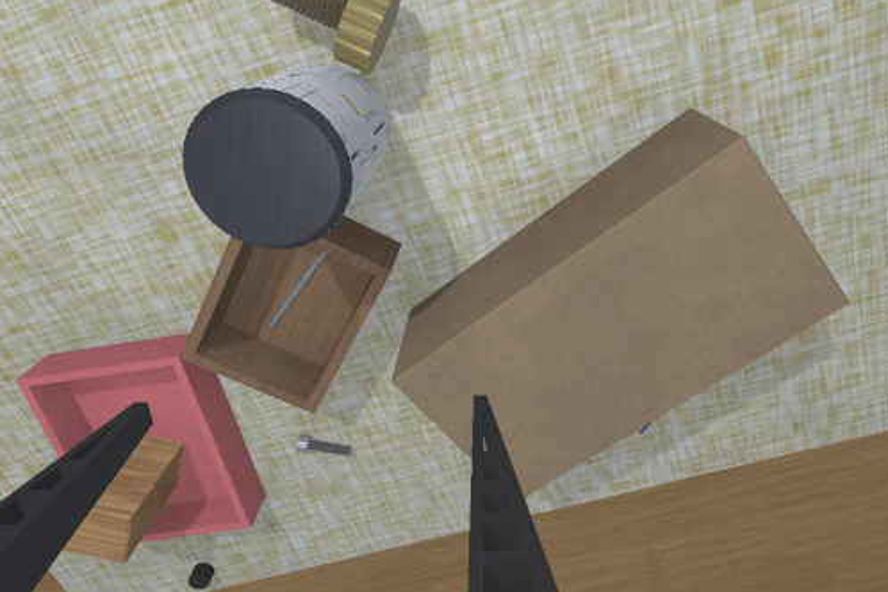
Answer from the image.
<question>Q: how far are the fingertips from the can located at (286, 154), in cm?</question>
<answer>14.6 cm</answer>
<question>Tell me the up/down offset of the spot at (111, 516) relative to the end effector's line of sight in the wrist image. Answer in cm.</question>
<answer>down by 22.1 cm</answer>
<question>With 30 cm more along my pointing direction, would I still be short of the driver bit located at (298, 287)?</question>
<answer>no</answer>
